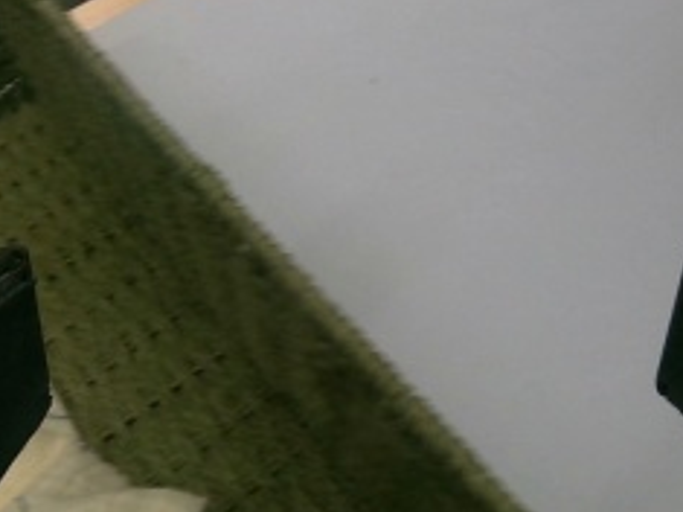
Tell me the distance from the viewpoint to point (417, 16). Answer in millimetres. The depth is 353 millimetres.
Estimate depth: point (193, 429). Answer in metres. 0.239 metres from the camera.
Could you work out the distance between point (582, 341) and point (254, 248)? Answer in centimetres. Close to 17.1 centimetres.
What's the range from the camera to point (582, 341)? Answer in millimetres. Approximately 264 millimetres.
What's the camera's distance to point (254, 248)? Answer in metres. Estimated at 0.147 metres.
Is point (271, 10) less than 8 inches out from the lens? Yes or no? no
